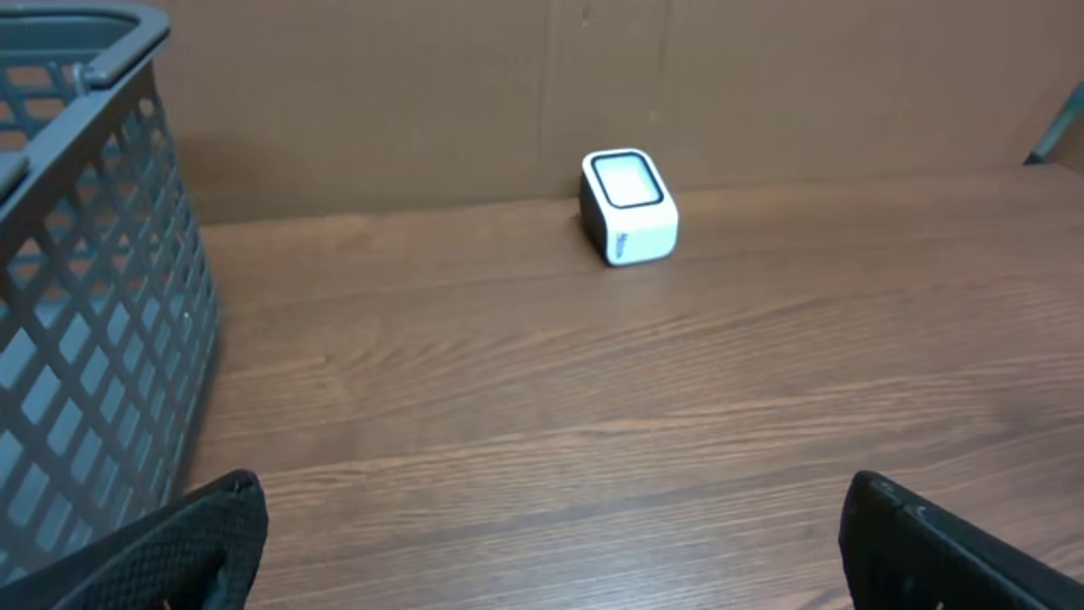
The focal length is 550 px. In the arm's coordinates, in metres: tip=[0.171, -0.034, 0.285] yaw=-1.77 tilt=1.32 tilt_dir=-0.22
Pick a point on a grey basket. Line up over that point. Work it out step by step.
Grey basket: pixel (107, 290)
Spot straight below the gripper: below the picture
Gap right in the picture ~ -0.239 m
Gap up in the picture ~ 0.187 m
Picture right, in the arm's axes = (cos(yaw), sin(yaw)) = (cos(-1.77), sin(-1.77)) = (-0.198, -0.980)
Picture up, in the arm's axes = (-sin(yaw), cos(yaw)) = (0.980, -0.198)
Move = gap right * picture right + gap up * picture up = -0.239 * (-0.198, -0.980) + 0.187 * (0.980, -0.198) = (0.231, 0.197) m
New position = tip + move = (0.171, -0.034) + (0.231, 0.197) = (0.402, 0.163) m
Length of the move = sqrt(0.231**2 + 0.197**2) = 0.304 m
Lined up before the move (within 0.02 m)? 0.304 >= 0.02, so no
